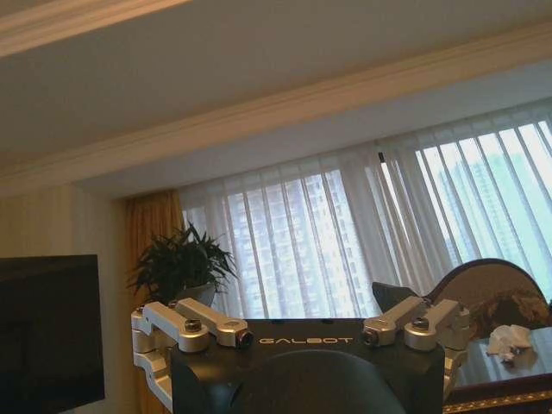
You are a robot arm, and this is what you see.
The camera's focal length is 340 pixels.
distance from camera to pixel (503, 301) in m?
1.94
how far pixel (166, 24) from pixel (103, 218)
I need it in m.
1.84
depth of pixel (103, 218) relative to pixel (139, 20), how much more
I need it in m.
1.29
Let me know the depth of pixel (166, 24). I need it in m.
1.66
Tell me the distance from the viewpoint to pixel (97, 13). I need it in m.
1.59
